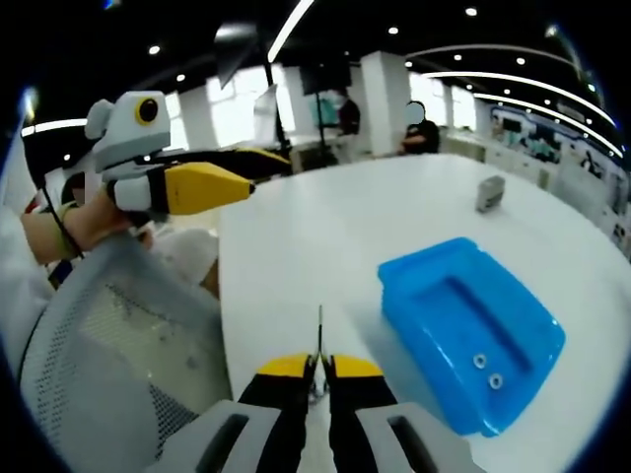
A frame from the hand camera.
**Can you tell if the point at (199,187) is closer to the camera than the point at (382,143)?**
Yep.

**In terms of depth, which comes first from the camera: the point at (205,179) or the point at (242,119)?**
point at (205,179)

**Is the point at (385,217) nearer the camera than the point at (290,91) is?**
Yep.

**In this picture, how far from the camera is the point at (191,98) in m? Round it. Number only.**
2.5

